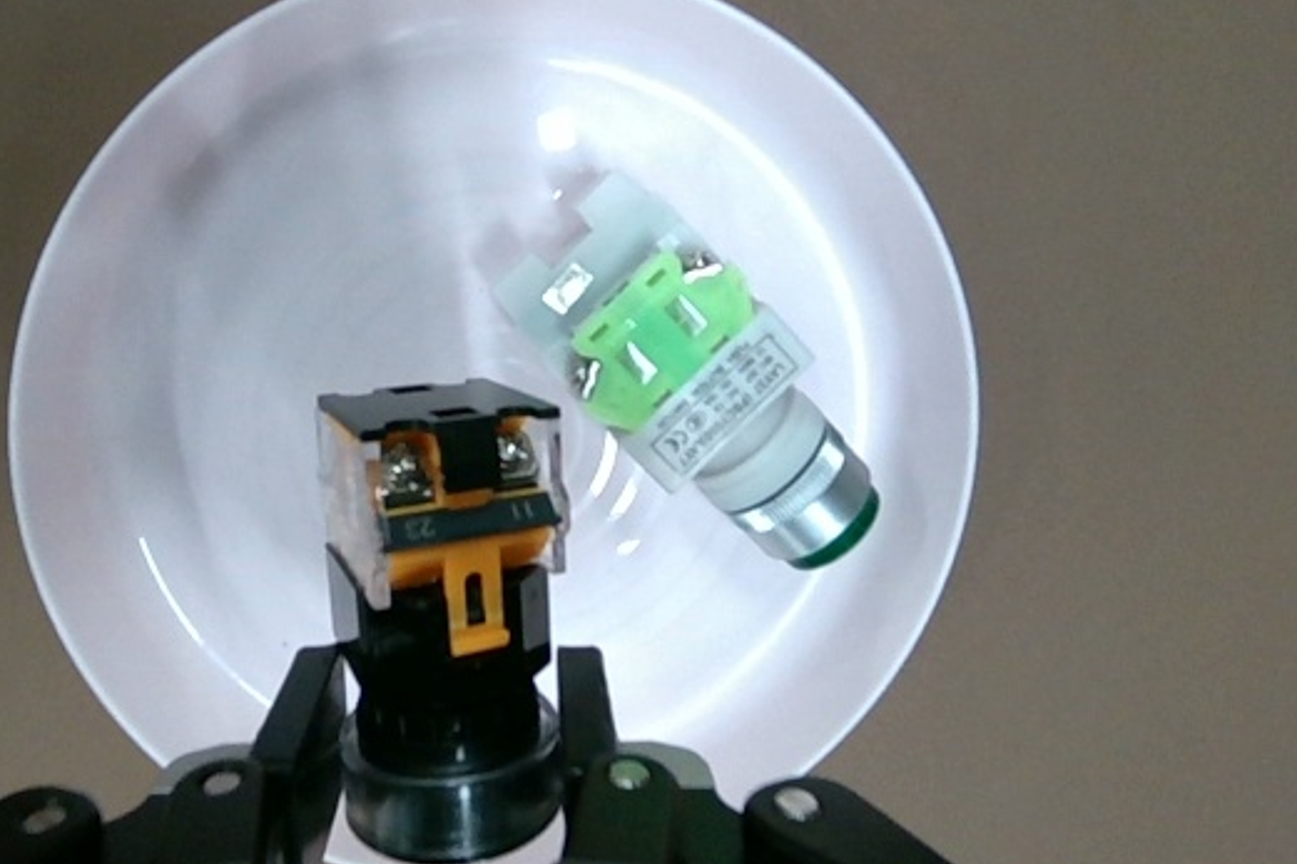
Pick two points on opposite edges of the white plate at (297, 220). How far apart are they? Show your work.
Actual span ≈ 18.0 cm
Opposite edges: (20, 333), (976, 403)
Apparent span = √((976 − 20)² + (403 − 333)²) = 959 px
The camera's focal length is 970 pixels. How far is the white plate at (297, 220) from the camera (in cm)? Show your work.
Distance = focal length × actual span / apparent span = 970 × 18.0 / 959 = 18.2 cm
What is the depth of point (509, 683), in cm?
12.6
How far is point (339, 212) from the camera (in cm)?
18.8
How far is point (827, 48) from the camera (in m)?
0.192
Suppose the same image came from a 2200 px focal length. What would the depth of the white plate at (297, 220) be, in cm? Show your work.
Distance = focal length × actual span / apparent span = 2200 × 18.0 / 959 = 41.3 cm
